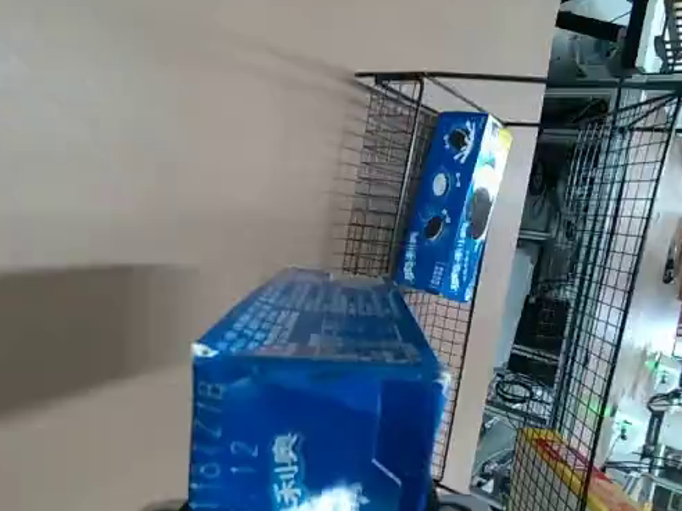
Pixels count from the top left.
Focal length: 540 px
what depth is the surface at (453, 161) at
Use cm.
It's roughly 49.8 centimeters from the lens.

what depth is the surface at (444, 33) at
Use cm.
It's roughly 52.3 centimeters from the lens.

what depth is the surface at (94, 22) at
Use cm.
It's roughly 27.2 centimeters from the lens.

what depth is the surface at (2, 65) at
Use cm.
It's roughly 24.4 centimeters from the lens.

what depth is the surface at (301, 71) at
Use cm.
It's roughly 38.6 centimeters from the lens.

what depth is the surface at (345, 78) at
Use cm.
It's roughly 42.5 centimeters from the lens.

